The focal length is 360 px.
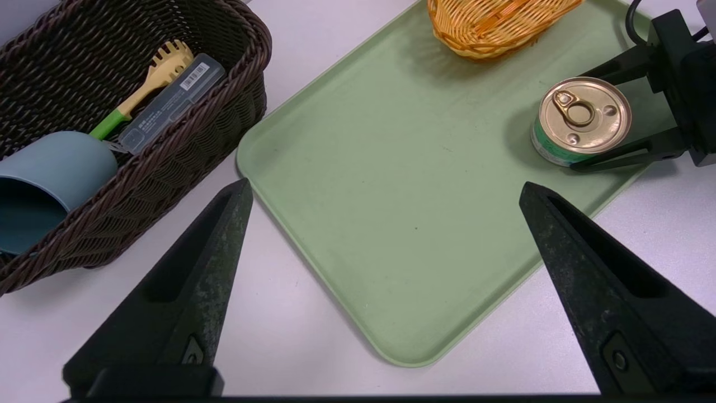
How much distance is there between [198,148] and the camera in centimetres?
31.2

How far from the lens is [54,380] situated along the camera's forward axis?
31.9 cm

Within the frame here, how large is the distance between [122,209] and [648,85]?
46.5 cm

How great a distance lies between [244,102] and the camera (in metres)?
0.311

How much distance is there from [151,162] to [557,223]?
10.36 inches

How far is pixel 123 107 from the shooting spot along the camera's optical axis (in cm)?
37.5

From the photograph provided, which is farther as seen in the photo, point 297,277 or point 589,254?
point 297,277

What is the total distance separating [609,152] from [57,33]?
481mm

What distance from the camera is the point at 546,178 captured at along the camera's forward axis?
306 millimetres

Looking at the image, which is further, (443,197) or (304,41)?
(304,41)

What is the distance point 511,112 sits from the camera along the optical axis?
0.332 metres

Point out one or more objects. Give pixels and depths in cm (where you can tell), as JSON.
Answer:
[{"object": "can", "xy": [584, 114], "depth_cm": 28.3}, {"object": "clear case", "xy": [168, 103]}, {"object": "yellow-and-green fork", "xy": [145, 84], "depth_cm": 38.0}, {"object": "blue cup", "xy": [51, 173], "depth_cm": 26.7}]

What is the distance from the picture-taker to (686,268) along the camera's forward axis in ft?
0.875

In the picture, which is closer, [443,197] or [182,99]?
[443,197]

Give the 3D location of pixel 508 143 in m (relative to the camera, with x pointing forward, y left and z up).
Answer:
(0.322, -0.135, 0.054)

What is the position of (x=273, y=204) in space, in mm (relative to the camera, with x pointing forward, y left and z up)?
(340, 79, 0)

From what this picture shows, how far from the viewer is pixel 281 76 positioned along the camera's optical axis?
0.394 metres

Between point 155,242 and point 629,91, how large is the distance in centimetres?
46.4
